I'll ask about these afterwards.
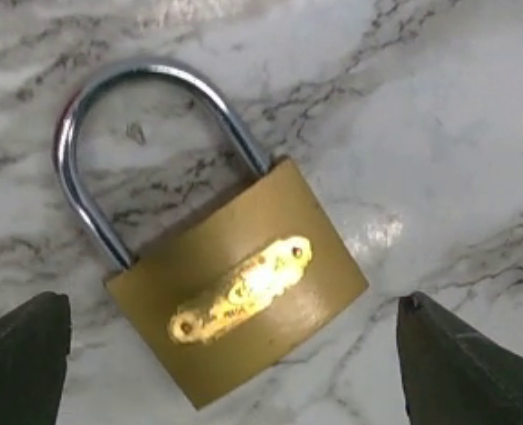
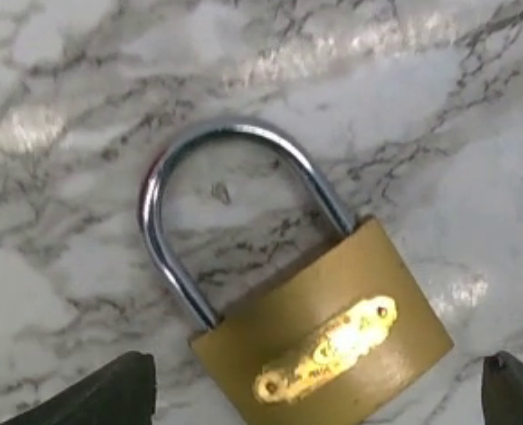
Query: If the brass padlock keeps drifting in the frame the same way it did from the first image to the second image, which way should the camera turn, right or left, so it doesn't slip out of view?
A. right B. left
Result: A.
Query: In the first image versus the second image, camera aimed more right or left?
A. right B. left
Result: A.
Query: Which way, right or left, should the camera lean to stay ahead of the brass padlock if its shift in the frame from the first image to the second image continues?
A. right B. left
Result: A.
